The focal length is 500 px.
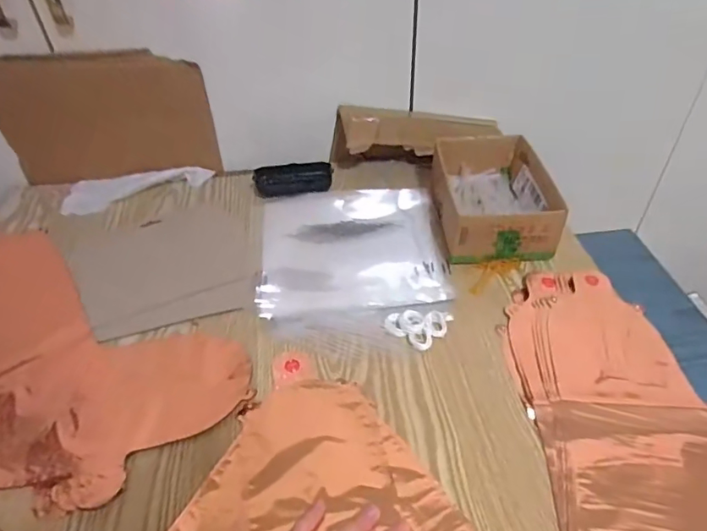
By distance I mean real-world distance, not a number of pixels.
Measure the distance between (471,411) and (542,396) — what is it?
67 mm

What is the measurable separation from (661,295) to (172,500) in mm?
595

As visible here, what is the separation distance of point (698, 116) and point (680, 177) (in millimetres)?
198

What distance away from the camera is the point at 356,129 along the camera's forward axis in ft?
2.37

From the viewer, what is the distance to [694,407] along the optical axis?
1.499ft

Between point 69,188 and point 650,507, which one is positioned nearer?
point 650,507

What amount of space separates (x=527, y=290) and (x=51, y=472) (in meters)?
0.49

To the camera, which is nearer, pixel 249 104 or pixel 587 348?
pixel 587 348

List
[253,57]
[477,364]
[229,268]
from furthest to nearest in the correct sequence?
1. [253,57]
2. [229,268]
3. [477,364]

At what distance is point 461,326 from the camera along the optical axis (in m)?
0.53

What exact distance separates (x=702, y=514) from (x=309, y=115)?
0.68 metres

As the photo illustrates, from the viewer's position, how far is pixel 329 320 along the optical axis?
541 mm

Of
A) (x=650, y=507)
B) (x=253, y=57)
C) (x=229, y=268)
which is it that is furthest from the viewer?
(x=253, y=57)

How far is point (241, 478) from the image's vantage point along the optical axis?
420 mm

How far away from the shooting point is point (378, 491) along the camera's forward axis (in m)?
0.41

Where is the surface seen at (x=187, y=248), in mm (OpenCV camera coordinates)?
(-213, -22, 646)

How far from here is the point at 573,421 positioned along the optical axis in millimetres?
446

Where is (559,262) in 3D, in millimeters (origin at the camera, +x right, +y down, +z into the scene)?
(248, -4, 606)

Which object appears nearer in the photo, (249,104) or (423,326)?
(423,326)

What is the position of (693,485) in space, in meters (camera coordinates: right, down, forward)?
(0.270, 0.175, 0.401)

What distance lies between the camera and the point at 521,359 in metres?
0.50

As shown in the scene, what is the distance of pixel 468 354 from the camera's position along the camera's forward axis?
0.51 metres

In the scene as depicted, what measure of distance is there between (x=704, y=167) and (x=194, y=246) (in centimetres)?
170.0
